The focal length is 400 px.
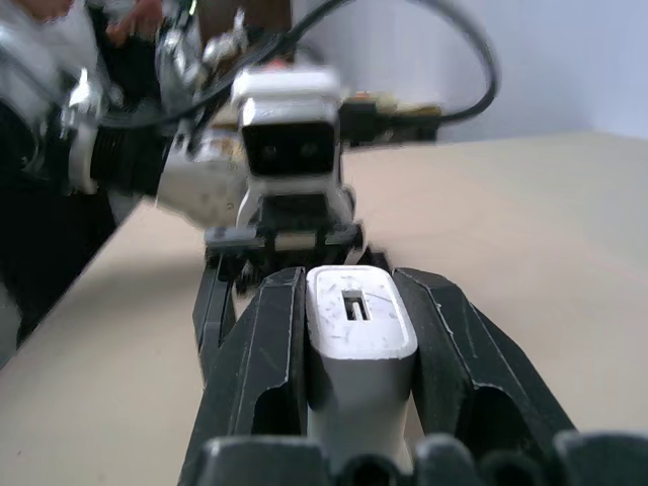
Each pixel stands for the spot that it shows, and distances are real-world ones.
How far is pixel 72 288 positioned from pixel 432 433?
12.10 inches

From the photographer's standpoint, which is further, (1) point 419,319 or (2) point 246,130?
(2) point 246,130

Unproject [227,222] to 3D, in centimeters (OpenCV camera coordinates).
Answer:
(-6.5, -1.4, 28.3)

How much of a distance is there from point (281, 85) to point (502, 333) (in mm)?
134

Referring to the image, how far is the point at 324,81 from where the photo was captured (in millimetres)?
166

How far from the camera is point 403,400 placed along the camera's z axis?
7.9 centimetres

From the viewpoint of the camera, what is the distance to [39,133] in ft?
0.778

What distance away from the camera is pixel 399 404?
0.259 ft

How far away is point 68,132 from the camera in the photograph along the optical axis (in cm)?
23.9

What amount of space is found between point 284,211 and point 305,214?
1.1 cm

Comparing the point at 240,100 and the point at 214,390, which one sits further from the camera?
the point at 240,100

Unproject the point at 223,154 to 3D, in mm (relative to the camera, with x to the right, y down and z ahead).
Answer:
(-62, -58, 261)

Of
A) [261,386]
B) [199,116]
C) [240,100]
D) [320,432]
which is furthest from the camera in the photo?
[199,116]

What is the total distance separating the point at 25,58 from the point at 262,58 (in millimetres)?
161

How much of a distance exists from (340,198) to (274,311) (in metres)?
0.154

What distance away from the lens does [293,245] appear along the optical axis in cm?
19.1

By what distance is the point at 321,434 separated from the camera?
0.081 metres

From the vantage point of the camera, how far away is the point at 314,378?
76 mm

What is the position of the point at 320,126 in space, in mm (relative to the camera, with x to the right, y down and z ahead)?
(1, -49, 169)

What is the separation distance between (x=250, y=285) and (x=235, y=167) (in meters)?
0.098

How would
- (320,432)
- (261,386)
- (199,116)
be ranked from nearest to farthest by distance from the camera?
(261,386)
(320,432)
(199,116)

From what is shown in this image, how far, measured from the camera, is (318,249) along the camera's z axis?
19.4 centimetres
